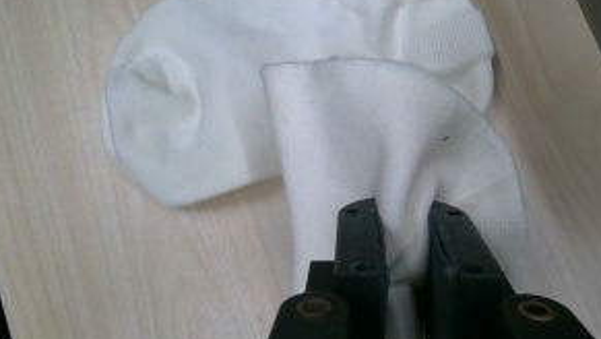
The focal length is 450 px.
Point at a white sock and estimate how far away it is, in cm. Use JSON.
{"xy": [308, 11], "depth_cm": 17.9}
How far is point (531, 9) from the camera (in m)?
0.175
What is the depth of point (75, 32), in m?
0.182
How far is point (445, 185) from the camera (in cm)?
10.6
